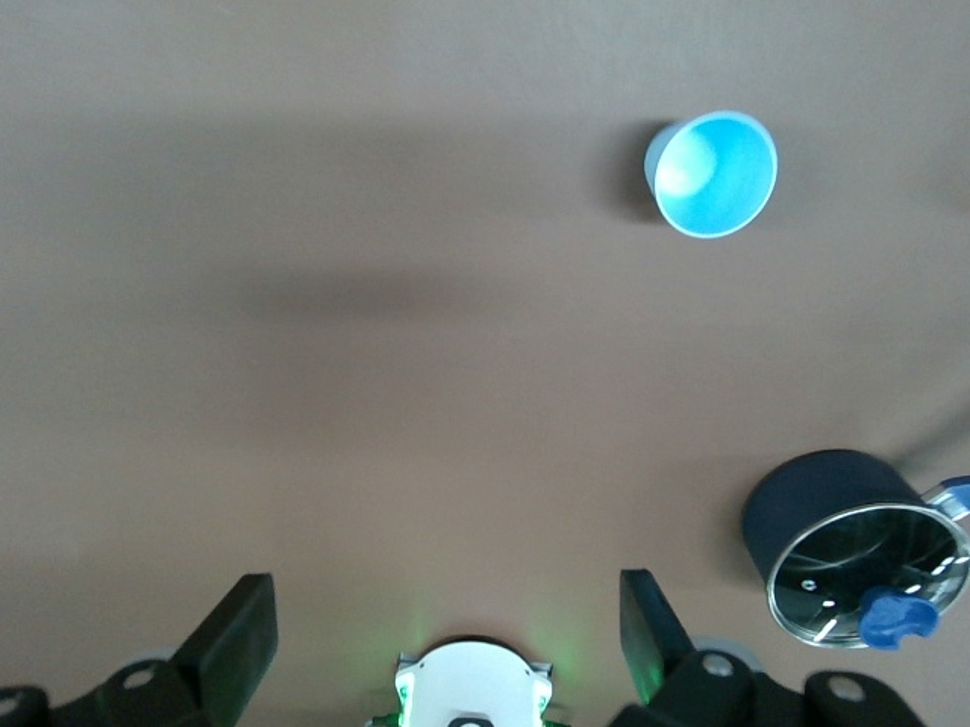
### What is the vertical displacement of the blue cup at (708, 165) from the gripper axis in the gripper's own frame? I need it in cm. Reply in plain English.
Just 17.5 centimetres up.

### How far to the left or right of where the gripper is pointing is the blue cup at (708, 165)? I need it in cm. Reply in plain English.
17.5 centimetres to the right to line up with the blue cup at (708, 165).

### Guess how far the blue cup at (708, 165) is from the lens. I need it in cm. Reply in plain English.
It's 42.9 centimetres away.

